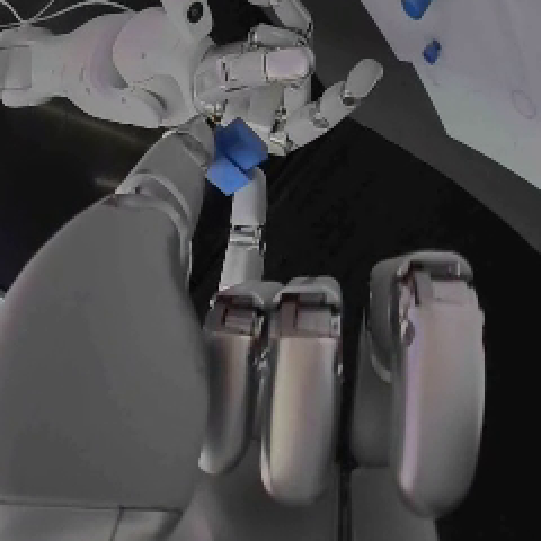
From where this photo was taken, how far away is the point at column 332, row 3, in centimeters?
34.2 cm.
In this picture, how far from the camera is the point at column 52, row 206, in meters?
1.119 m.
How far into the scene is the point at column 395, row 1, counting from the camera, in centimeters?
21.9 cm.
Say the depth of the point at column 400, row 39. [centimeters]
26.2 cm.
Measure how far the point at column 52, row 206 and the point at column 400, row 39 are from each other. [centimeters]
140.4 cm.
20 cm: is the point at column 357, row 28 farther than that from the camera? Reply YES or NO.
YES.
